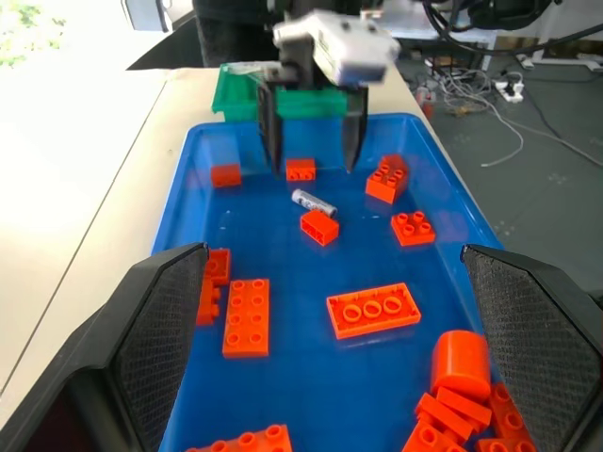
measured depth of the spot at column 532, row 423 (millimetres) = 73
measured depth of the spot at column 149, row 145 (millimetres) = 453
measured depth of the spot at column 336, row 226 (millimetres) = 313
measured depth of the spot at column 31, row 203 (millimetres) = 373
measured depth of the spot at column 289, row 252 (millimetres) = 312
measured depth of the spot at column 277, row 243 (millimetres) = 320
